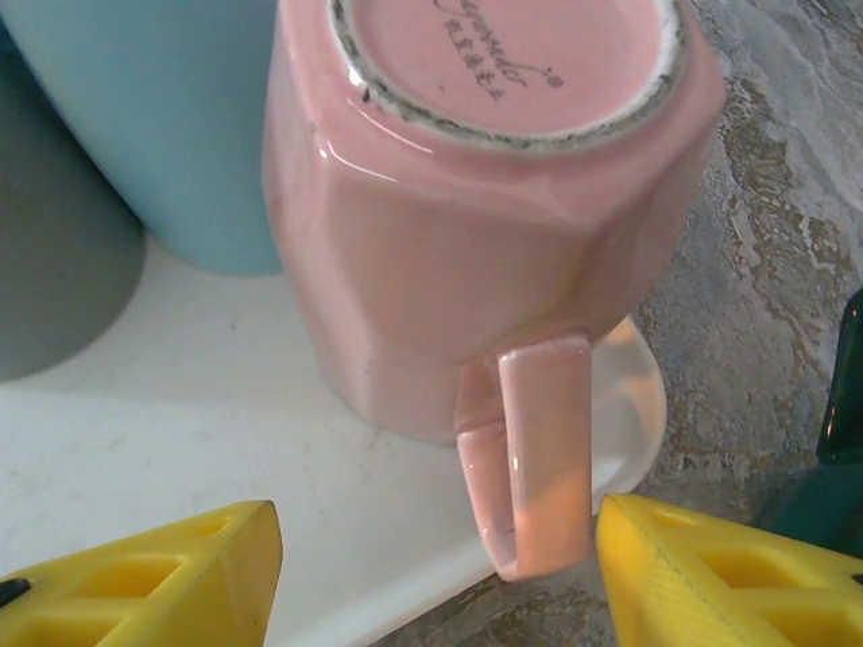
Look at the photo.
Operator: Suppose a half-photo thumbnail must exclude the blue mug at 149,120. Which half, left or right, should it show?
Robot: right
Operator: Which vertical edge of the picture, right or left, is nearest to the tray at 204,430?
Robot: left
